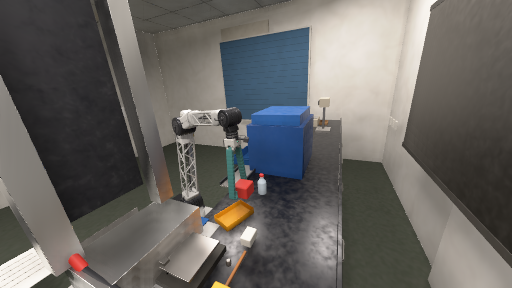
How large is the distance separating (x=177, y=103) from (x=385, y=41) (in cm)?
530.7

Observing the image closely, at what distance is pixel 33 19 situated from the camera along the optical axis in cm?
62.3

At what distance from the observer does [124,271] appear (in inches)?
26.20

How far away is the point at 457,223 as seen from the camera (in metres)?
1.282

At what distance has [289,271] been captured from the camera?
31.93 inches

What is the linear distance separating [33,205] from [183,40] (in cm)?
528.2

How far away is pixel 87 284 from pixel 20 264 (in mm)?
661

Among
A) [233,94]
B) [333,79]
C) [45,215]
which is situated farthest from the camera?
[233,94]

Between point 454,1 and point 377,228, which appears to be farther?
point 377,228

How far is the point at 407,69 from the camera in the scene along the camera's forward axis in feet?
9.066

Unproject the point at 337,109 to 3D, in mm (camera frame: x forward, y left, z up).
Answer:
(3822, -1721, 729)

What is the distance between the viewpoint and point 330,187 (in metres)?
1.420

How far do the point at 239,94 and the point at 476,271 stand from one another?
4375mm

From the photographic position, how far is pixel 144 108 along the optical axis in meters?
0.909

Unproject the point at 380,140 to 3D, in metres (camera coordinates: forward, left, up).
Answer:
(3.679, -2.531, 0.071)

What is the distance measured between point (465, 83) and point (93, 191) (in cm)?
219.1

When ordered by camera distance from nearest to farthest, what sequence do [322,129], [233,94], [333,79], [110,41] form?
[110,41] → [322,129] → [333,79] → [233,94]

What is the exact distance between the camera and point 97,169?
82.6cm

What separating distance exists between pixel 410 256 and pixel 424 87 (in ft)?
5.452

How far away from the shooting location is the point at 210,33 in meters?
4.440

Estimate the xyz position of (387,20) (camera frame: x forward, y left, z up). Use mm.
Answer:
(3080, -2238, 2102)

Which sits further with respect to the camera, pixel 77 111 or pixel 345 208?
pixel 345 208

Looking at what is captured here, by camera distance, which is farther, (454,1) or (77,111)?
(454,1)
